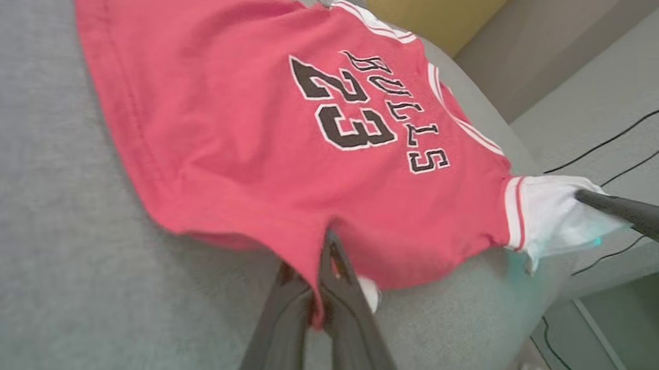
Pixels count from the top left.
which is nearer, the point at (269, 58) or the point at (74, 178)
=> The point at (74, 178).
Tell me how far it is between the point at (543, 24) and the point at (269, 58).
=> 79.4 cm.
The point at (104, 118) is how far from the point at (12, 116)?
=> 3.9 cm.
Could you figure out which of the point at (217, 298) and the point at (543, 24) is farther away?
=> The point at (543, 24).
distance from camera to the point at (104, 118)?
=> 15.7 cm.
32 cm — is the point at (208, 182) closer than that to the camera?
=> Yes.
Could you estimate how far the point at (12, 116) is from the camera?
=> 13.9 cm.
